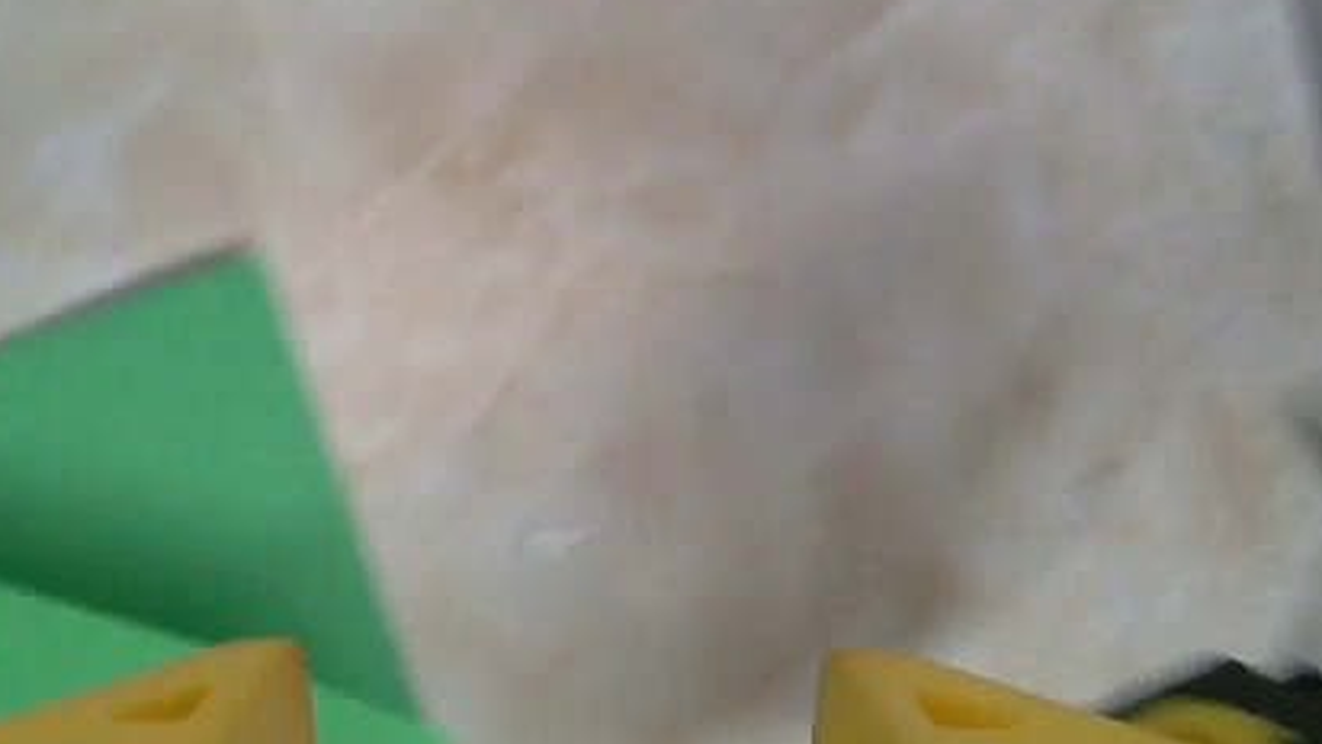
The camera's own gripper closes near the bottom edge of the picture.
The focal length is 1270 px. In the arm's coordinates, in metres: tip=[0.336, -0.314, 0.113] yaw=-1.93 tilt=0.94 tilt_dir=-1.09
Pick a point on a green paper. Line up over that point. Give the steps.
Green paper: at (120, 460)
Where the gripper would land: (48, 609)
Offset right in the picture ≈ 0.009 m
Offset up in the picture ≈ 0.019 m
Picture right, in the arm's axes = (cos(yaw), sin(yaw)) = (cos(-1.93), sin(-1.93)) = (-0.352, -0.936)
Picture up, in the arm's axes = (-sin(yaw), cos(yaw)) = (0.936, -0.352)
Move = offset right * picture right + offset up * picture up = 0.009 * (-0.352, -0.936) + 0.019 * (0.936, -0.352) = (0.015, -0.015) m
Goal = tip + move = (0.336, -0.314) + (0.015, -0.015) = (0.351, -0.329) m
Distance to move = sqrt(0.015^2 + (-0.015)^2) = 0.021 m
Lined up before the move (within 0.02 m)? 0.021 >= 0.02, so no
